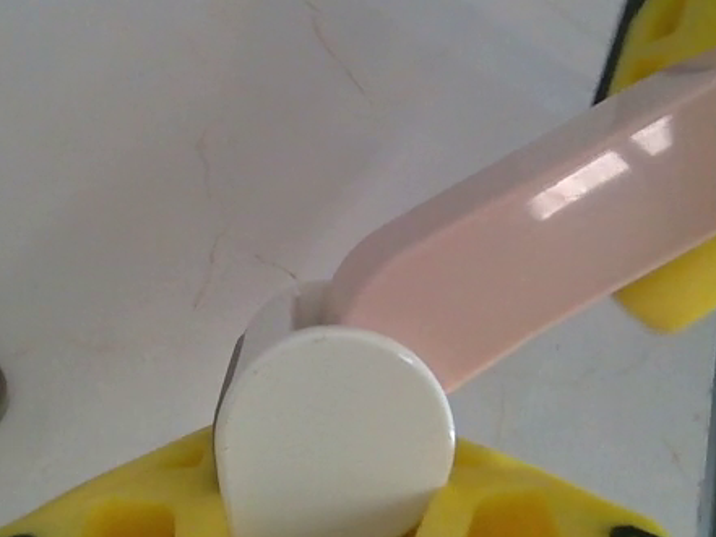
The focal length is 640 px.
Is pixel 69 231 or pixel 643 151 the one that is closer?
pixel 643 151

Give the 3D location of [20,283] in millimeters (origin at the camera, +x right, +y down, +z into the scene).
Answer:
(-122, 5, 223)

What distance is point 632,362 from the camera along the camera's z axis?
31.0 centimetres

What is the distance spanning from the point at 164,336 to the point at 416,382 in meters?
0.18

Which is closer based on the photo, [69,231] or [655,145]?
[655,145]

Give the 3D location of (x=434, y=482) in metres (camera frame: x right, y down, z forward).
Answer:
(0.008, 0.024, 0.074)

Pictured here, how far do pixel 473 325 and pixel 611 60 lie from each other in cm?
8.5

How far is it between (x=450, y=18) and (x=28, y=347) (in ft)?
1.08

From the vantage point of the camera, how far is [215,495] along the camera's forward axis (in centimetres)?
7.2

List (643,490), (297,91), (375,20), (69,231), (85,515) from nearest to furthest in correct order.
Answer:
(85,515)
(69,231)
(643,490)
(297,91)
(375,20)

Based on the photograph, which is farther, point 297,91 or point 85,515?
point 297,91

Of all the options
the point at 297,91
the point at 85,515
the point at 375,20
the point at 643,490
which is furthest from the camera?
the point at 375,20

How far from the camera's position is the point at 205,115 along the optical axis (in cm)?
29.5

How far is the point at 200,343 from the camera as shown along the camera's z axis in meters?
0.24

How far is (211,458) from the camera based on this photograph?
81 mm

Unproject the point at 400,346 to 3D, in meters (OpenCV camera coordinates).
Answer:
(0.004, 0.008, 0.068)

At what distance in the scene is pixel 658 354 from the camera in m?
0.32

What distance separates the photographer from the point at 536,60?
0.42 meters

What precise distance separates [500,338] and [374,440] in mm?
18

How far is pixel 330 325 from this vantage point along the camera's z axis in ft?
0.23

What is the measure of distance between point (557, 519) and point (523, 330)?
19 millimetres

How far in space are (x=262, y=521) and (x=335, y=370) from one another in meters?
0.02

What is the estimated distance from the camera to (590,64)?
1.464 ft
